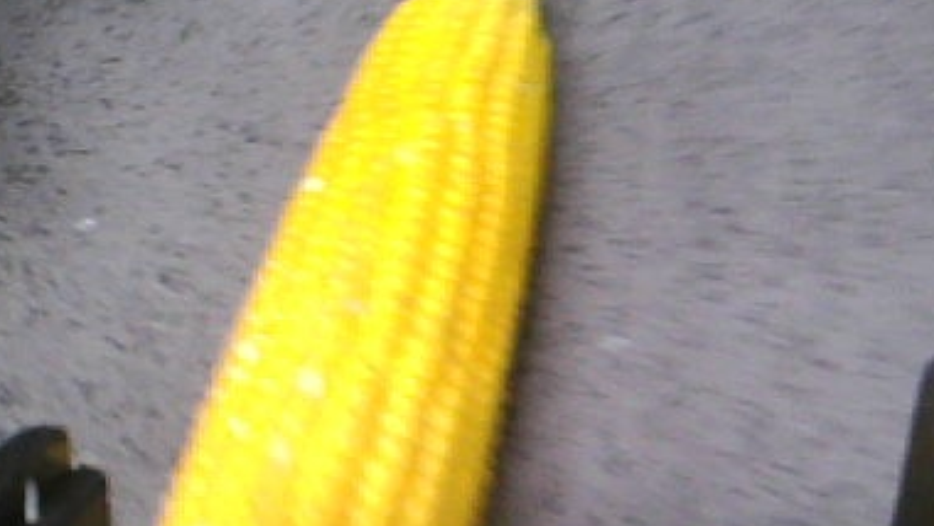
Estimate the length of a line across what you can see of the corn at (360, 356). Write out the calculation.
Real size: about 4.9 cm
Endpoints: (238, 324), (502, 393)
Size in the image = sqrt((502 - 238)^2 + (393 - 324)^2) = 273 px
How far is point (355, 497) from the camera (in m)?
0.193
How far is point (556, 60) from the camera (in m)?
0.295
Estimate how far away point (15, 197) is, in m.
0.281
